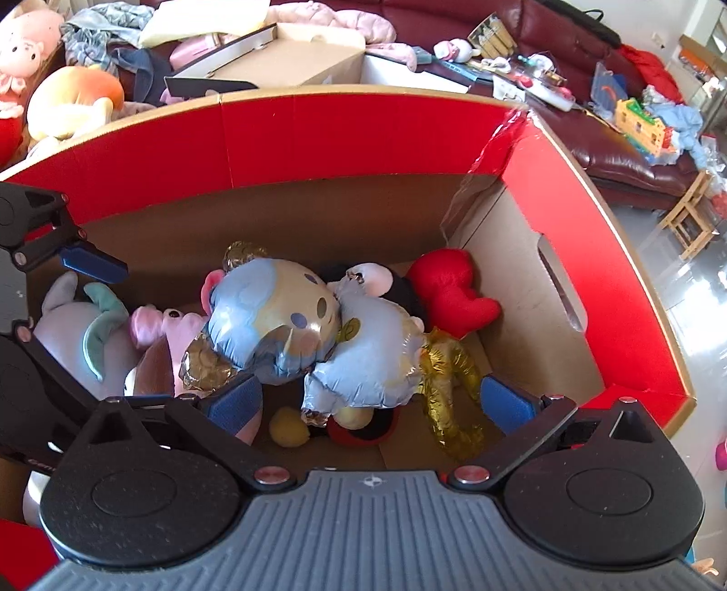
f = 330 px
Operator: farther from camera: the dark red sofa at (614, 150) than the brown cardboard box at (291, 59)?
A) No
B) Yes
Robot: B)
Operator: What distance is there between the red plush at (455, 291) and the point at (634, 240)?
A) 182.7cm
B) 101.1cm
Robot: A)
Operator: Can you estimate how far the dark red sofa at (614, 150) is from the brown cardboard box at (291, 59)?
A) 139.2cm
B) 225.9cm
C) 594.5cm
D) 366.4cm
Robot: A)
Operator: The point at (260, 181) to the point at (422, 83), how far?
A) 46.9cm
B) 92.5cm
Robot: A)
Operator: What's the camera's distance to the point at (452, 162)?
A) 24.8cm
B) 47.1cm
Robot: A)
